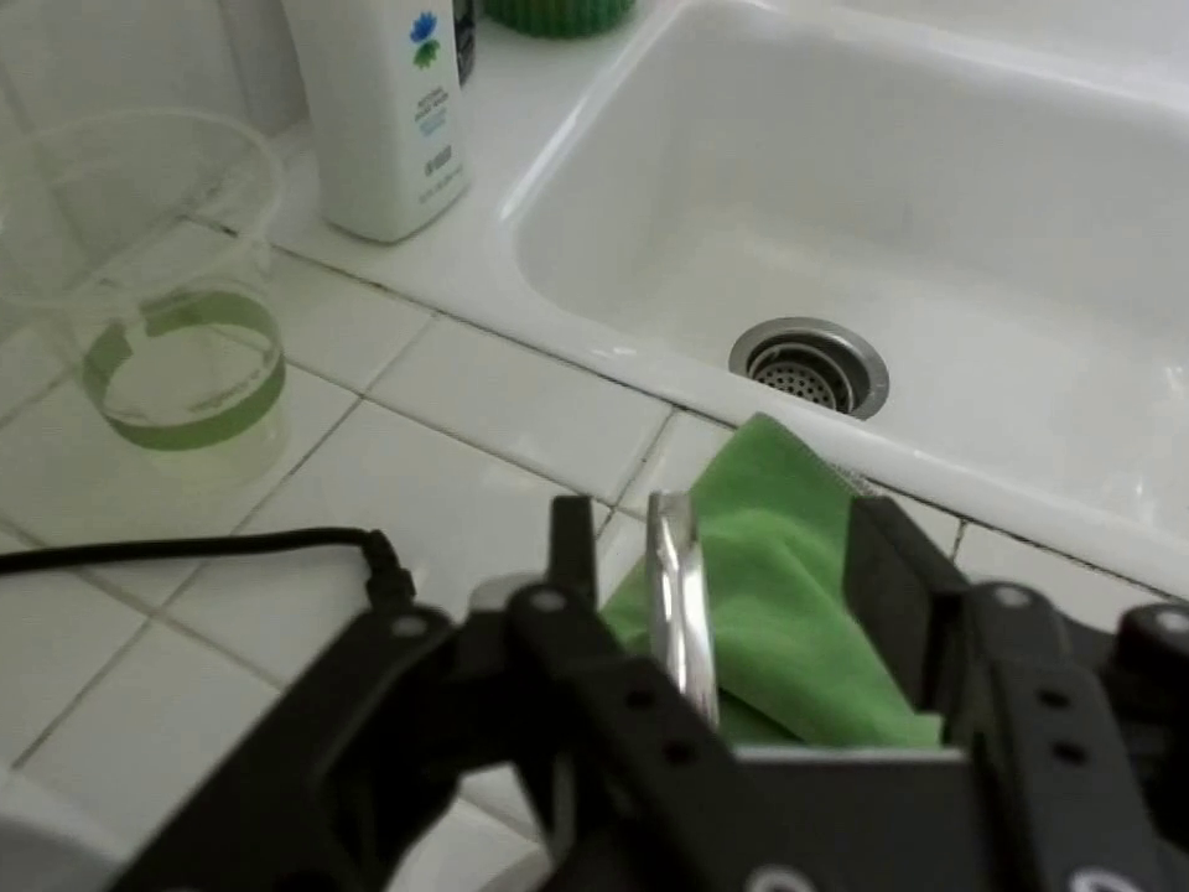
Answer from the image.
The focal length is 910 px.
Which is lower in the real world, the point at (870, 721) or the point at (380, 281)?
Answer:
Of the point at (870, 721) and the point at (380, 281), the point at (380, 281) is lower.
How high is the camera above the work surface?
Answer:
The camera is 27.2 cm above the work surface.
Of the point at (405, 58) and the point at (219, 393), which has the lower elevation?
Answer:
The one that's lower is the point at (219, 393).
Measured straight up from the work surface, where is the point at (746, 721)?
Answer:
The point at (746, 721) is 2.9 cm above the work surface.
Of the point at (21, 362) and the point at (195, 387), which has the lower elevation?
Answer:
Of the point at (21, 362) and the point at (195, 387), the point at (21, 362) is lower.
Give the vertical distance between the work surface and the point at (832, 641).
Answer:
Measured up from the work surface, the point at (832, 641) is at 3.2 cm.
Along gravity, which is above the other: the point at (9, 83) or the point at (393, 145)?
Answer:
The one that's higher is the point at (9, 83).
